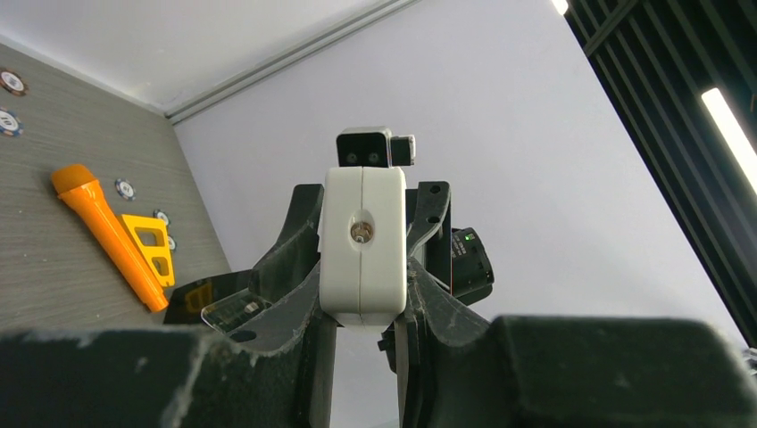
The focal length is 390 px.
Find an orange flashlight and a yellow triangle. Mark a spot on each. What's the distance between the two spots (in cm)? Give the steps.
Orange flashlight: at (74, 182), depth ≈ 50.3 cm
Yellow triangle: at (137, 225), depth ≈ 61.7 cm
Gap in the image plane ≈ 6.1 cm
Depth gap = 61.7 - 50.3 = 11.4 cm
Total distance = sqrt(gap in the image plane^2 + depth gap^2) = sqrt(6.1^2 + 11.4^2) = 12.9 cm
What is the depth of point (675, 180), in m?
2.464
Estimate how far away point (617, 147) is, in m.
0.832
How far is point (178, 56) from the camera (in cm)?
76.8
